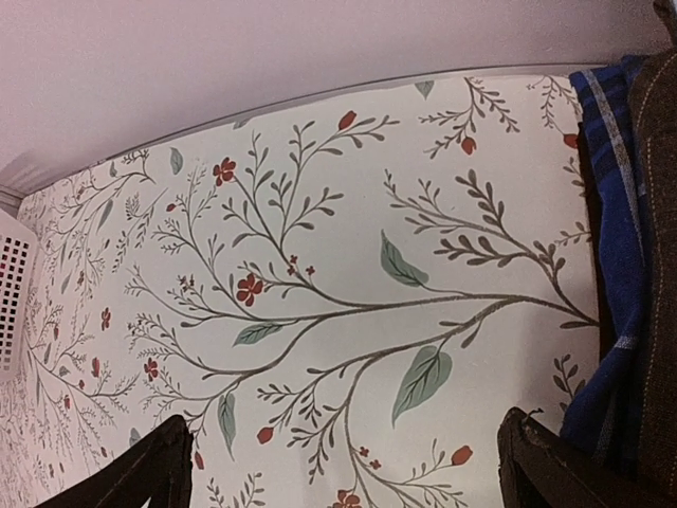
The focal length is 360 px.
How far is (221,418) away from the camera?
0.157 m

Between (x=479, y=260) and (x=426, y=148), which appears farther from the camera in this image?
(x=426, y=148)

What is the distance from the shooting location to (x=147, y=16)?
14.3cm

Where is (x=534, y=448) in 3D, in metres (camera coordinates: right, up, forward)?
(0.048, -0.048, 0.071)

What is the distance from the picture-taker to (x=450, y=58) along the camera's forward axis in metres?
0.154

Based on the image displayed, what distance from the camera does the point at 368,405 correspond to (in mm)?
128

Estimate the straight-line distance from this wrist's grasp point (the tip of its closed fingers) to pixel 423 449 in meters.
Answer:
0.040

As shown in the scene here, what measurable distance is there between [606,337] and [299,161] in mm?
153

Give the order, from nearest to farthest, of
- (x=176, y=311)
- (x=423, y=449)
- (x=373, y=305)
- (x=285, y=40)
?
(x=423, y=449) → (x=373, y=305) → (x=285, y=40) → (x=176, y=311)

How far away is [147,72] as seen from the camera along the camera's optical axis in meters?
0.190

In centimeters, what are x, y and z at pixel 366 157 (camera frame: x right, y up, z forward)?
(1.2, 4.2, 15.7)

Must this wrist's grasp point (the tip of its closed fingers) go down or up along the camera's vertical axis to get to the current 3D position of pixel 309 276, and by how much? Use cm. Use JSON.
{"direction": "up", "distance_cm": 4.2}

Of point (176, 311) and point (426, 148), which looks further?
point (176, 311)

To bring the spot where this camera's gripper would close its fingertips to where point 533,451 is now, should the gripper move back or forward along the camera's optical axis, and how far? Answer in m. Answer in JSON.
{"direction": "back", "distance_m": 0.022}

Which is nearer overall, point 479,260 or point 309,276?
point 479,260

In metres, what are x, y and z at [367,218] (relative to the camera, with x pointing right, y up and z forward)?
(0.011, 0.014, 0.149)

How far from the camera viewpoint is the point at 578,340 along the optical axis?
101 mm

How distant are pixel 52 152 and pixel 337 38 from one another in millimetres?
370

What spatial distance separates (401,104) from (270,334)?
12.1 centimetres

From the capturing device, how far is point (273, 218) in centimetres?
17.2

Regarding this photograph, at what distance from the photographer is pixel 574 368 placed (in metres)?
0.099

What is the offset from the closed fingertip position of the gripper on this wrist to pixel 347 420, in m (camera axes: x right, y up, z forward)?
(0.001, -0.013, 0.036)

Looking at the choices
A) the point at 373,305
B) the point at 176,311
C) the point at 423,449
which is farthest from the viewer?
the point at 176,311

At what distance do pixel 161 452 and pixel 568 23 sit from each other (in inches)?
8.37

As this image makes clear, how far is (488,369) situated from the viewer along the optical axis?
4.43 inches

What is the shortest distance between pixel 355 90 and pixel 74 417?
0.329 metres

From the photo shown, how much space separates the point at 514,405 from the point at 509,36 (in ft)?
0.503
